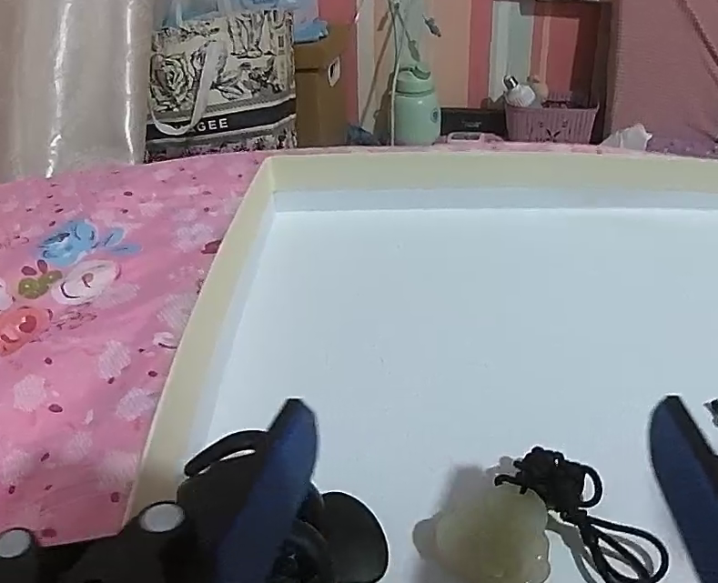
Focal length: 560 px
Point to any box, then give the depth in centimetres. If it isn't there, say missing.
Answer: (320,92), 94.6 centimetres
Find the depth of pixel (71,454).
Answer: approx. 18.6 centimetres
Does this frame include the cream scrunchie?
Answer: no
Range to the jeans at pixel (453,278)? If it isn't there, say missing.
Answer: missing
Find a pale green jade pendant and give the pixel. If it isn't there, say missing.
Answer: (486,545)
If you measured straight from pixel (202,344) to the shallow white tray at pixel (191,378) with a ruler, what would you get? If it isn't there, say missing.
Answer: approx. 1.8 centimetres
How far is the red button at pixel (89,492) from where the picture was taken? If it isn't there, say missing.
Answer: missing
